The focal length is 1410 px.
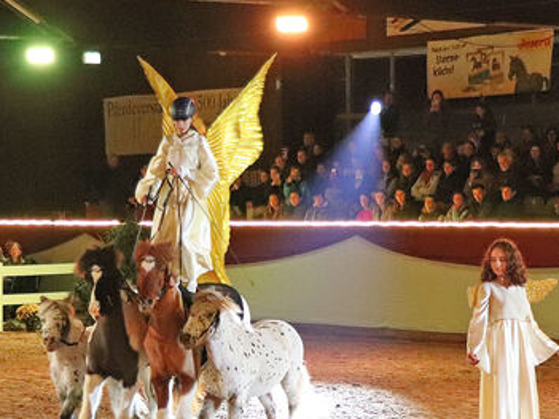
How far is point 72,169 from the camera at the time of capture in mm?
29470

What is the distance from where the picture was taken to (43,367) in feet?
53.6

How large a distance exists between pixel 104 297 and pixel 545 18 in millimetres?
12109

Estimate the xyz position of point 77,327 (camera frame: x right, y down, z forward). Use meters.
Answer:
(-1.57, 0.91, 10.90)

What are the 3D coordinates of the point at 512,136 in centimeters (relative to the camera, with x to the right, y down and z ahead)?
(366, -116, 2236)

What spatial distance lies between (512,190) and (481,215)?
523mm

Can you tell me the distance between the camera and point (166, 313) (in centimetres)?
1028

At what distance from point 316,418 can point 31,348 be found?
7.63 m

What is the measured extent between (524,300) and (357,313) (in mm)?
10084

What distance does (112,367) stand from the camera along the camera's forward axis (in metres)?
10.3

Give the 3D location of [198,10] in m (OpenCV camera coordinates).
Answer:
(-1.42, -3.48, 24.61)

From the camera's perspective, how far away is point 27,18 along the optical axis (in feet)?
89.6

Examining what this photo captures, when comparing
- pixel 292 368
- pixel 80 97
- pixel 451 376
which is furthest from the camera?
pixel 80 97

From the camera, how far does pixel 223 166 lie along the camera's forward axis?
12.0 m

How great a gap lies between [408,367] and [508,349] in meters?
6.93

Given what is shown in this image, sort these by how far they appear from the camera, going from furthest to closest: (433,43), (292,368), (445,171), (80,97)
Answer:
(80,97), (433,43), (445,171), (292,368)

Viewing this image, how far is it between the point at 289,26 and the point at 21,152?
8.52 metres

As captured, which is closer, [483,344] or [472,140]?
[483,344]

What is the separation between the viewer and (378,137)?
78.2 ft

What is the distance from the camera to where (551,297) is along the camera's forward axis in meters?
17.7

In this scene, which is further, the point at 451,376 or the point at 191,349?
the point at 451,376

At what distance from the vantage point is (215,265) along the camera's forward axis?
1165 cm
